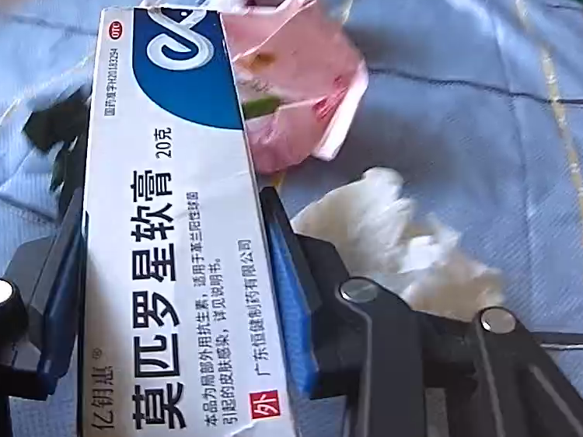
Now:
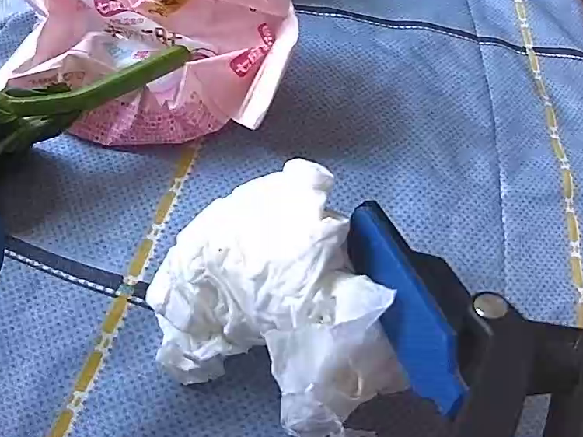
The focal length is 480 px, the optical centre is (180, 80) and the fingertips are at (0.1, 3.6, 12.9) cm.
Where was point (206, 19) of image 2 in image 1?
[292, 73]
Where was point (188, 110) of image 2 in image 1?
[278, 145]
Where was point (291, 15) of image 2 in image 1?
[361, 71]
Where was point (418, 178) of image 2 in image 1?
[461, 202]
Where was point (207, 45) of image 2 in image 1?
[293, 94]
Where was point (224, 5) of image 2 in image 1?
[307, 62]
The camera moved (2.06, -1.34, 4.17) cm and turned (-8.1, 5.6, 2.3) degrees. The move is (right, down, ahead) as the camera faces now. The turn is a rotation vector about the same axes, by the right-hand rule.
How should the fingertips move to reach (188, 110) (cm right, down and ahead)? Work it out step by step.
Same point in image 1: (278, 145)
Lens distortion: too large to triangulate
Depth by eye ≈ 17.1 cm
Right of the camera = (x - centre x) * depth / focal length = (188 - 180) * 17.1 / 480 = 0.3 cm
Down from the camera = (y - centre y) * depth / focal length = (110 - 80) * 17.1 / 480 = 1.1 cm
From the fingertips = (right, down, depth) - fingertips = (0.3, 1.1, 17.1) - (0.1, 3.6, 12.9) = (0.2, -2.5, 4.2) cm
Would the fingertips close on that exact spot? no
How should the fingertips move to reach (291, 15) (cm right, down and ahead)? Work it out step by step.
Same point in image 1: (361, 71)
Lens distortion: too large to triangulate
Depth by eye ≈ 16.7 cm
Right of the camera = (x - centre x) * depth / focal length = (291 - 180) * 16.7 / 480 = 3.9 cm
Down from the camera = (y - centre y) * depth / focal length = (15 - 80) * 16.7 / 480 = -2.3 cm
From the fingertips = (right, down, depth) - fingertips = (3.9, -2.3, 16.7) - (0.1, 3.6, 12.9) = (3.8, -5.9, 3.8) cm
Would the fingertips close on that exact spot? no
